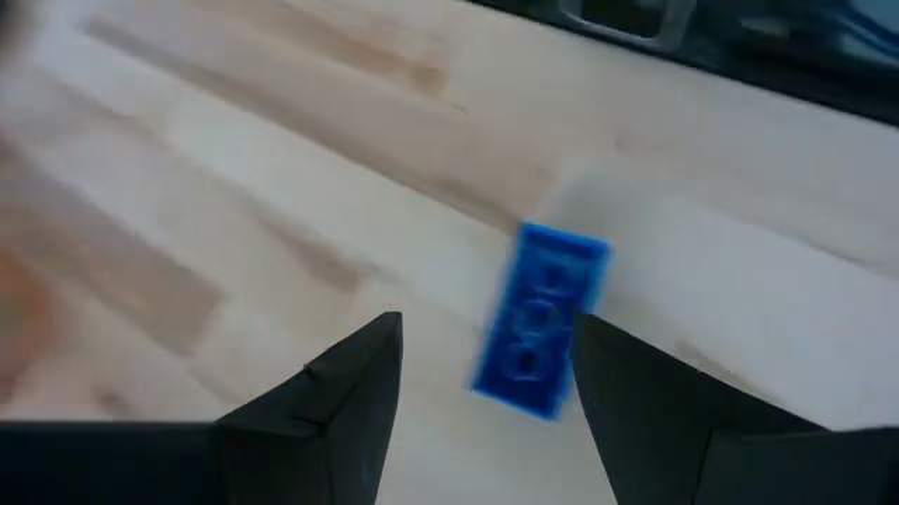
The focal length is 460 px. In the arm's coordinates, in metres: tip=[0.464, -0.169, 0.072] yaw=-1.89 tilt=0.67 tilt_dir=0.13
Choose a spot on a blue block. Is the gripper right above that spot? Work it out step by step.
Blue block: at (559, 261)
Spot straight below the gripper: (532, 346)
Offset right in the picture ≈ 0.011 m
Offset up in the picture ≈ 0.029 m
Picture right, in the arm's axes = (cos(yaw), sin(yaw)) = (cos(-1.89), sin(-1.89)) = (-0.314, -0.949)
Picture up, in the arm's axes = (-sin(yaw), cos(yaw)) = (0.949, -0.314)
Move = offset right × picture right + offset up × picture up = 0.011 × (-0.314, -0.949) + 0.029 × (0.949, -0.314) = (0.024, -0.020) m
Target = tip + move = (0.464, -0.169) + (0.024, -0.020) = (0.488, -0.189) m
Length of the move = √(0.024² + (-0.020)²) = 0.031 m
Lined up (within 0.02 m)? 0.031 ≥ 0.02, so no
